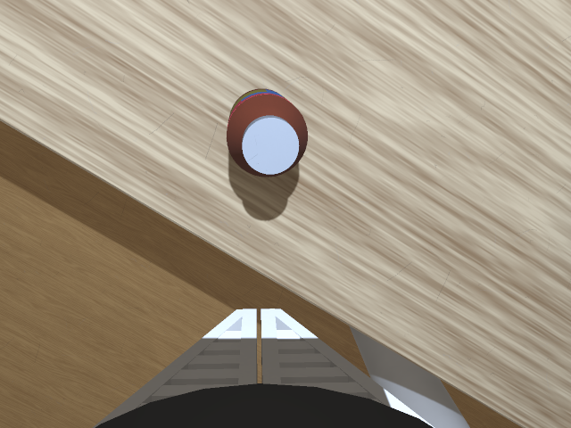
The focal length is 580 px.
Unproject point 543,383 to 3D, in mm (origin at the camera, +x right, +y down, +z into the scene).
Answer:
(219, 144, 499)

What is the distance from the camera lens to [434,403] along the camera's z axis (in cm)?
73.0

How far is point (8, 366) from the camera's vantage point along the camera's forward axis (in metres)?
1.20

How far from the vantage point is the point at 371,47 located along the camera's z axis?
0.42 meters

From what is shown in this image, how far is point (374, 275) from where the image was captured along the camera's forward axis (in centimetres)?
46.2

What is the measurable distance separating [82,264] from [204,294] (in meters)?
0.26

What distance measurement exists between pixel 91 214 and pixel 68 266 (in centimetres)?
12.1

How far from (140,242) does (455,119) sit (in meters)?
0.84

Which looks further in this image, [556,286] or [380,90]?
[556,286]

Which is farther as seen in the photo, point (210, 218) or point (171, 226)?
point (171, 226)

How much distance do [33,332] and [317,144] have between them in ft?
3.22

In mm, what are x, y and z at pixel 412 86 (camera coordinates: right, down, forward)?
(93, -93, 426)

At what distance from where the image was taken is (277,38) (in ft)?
1.34

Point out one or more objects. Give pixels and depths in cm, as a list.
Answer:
- bottle (266, 133): 30.2 cm

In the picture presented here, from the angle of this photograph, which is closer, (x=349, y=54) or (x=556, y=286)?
(x=349, y=54)

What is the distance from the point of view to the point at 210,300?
1.20 meters

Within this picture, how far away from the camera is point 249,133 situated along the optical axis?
0.30 meters

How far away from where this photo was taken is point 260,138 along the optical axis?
0.30 metres
